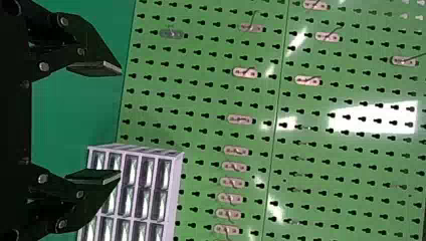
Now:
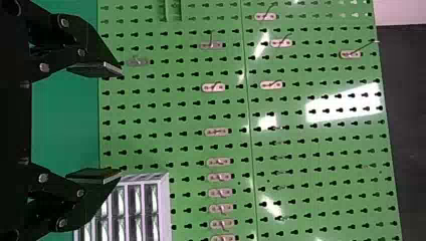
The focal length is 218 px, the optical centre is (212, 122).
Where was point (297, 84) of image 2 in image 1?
[336, 85]
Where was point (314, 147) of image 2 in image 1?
[341, 155]
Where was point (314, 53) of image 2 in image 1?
[362, 54]
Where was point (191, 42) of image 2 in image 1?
[230, 21]
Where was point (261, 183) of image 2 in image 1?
[277, 181]
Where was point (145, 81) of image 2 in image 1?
[175, 55]
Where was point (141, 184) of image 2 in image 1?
[155, 158]
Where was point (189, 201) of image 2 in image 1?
[199, 185]
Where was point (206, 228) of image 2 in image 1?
[211, 215]
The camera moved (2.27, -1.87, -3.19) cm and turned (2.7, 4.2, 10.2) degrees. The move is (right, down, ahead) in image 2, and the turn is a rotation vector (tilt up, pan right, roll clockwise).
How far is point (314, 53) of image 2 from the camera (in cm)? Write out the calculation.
In image 1: (362, 54)
Lens distortion: small
Without the rotation = (362, 54) rotated by (-2.7, -4.2, -10.2) degrees = (325, 45)
Parallax in x = 325 - 314 = 11 px
Pixels from centre = 325 - 212 = 113 px
Depth = (focal length × move right - pixels from centre × move ahead) / parallax = (218 × 2.27 - 113 × (-3.19)) / 11 = (494.86 - (-360.47)) / 11 = 855.33 / 11 = 77.8 cm
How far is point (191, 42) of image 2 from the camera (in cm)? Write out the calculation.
In image 1: (230, 21)
Lens distortion: small
Without the rotation = (230, 21) rotated by (-2.7, -4.2, -10.2) degrees = (197, 33)
Parallax in y = 33 - 42 = -9 px, too small to triangulate
Estimated depth ≈ 74.8 cm
